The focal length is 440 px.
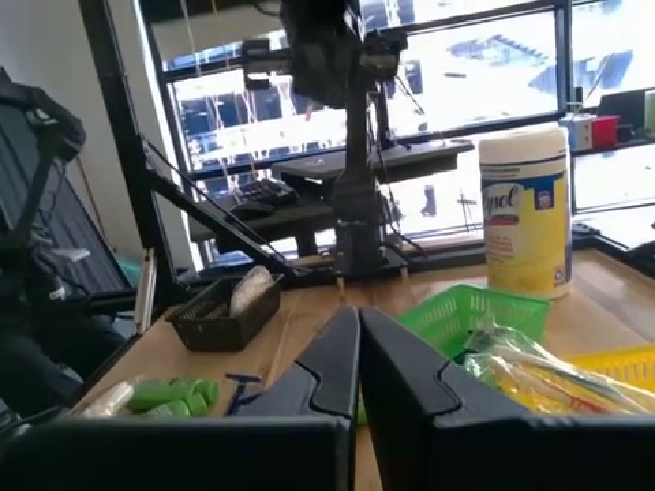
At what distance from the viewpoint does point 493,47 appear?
337.1cm

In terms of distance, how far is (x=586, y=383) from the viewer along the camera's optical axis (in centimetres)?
30.6

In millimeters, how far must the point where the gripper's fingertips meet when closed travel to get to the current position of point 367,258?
645

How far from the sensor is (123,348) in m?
0.64

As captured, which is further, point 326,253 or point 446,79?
point 446,79

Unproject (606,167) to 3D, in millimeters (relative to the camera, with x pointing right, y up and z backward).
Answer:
(1975, 555, -3144)

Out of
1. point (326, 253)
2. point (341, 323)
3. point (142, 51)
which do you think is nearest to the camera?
point (341, 323)

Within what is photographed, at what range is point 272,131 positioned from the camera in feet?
11.44

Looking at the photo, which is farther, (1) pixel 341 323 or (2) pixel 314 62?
(2) pixel 314 62

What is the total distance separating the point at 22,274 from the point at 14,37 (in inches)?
117.95

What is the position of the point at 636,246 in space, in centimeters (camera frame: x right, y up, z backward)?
(43.6, -0.1, -62.7)

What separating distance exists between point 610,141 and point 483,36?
1.65m

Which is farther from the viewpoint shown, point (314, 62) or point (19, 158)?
point (19, 158)

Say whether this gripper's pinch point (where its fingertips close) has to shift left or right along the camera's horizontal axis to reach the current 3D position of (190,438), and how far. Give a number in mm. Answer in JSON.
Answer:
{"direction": "left", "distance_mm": 20}

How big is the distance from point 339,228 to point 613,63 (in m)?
3.55

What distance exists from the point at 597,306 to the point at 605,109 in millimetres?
2174

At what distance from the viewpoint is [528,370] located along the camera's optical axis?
1.072ft

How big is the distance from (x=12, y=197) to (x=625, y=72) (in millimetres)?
4180

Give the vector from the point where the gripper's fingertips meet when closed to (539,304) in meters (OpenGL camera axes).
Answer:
(0.201, -0.040, -0.332)

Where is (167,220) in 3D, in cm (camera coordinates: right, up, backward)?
(-28.2, 4.4, -77.5)

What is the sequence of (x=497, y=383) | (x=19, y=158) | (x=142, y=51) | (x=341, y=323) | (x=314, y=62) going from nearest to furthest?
(x=341, y=323) < (x=497, y=383) < (x=314, y=62) < (x=19, y=158) < (x=142, y=51)

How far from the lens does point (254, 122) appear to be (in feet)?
11.45

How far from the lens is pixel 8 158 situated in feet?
8.03

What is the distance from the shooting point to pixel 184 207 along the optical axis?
0.76 metres

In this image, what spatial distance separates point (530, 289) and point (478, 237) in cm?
26.2

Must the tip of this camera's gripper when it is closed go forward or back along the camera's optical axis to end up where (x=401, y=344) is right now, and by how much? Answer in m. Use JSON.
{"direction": "back", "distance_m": 0.028}

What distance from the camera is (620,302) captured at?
54.0 cm
